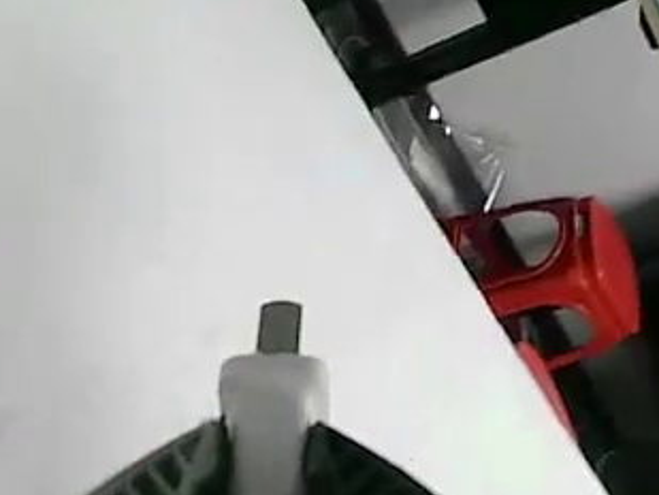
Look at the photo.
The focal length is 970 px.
Is the white plug at (269, 380) nearer to the camera than the surface at (318, 254), or the other way round? white plug at (269, 380)
depth from camera for the surface at (67, 250)
In cm, please. Just the number. 25
Answer this for the image: the surface at (538, 97) closer to the camera than the surface at (231, 156)? (Y/N) N
So how far away from us is the surface at (276, 173) in this picture? In cm, please. Just the number. 33
Find the distance between the surface at (538, 97) and the white plug at (269, 380). In cm, please. Just the number. 216
How far away does the surface at (502, 370) sit from the point where this was shot? In cm, please. Just the number. 46
Checking: how far is the surface at (632, 65) from my camera right now? In cm, please. Just the number. 211
I'm wondering how far the surface at (276, 173) is from the surface at (632, 65). In cm, please. Just the number. 193
